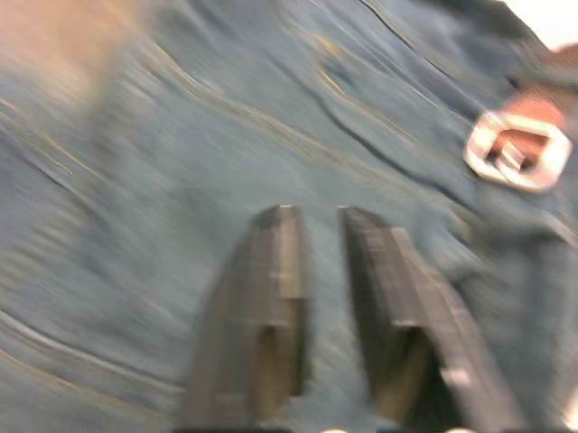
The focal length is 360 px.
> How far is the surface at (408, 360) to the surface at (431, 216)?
143 mm.
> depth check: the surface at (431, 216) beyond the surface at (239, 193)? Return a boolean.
True
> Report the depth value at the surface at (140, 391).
122 mm.
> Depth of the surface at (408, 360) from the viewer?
63 mm.
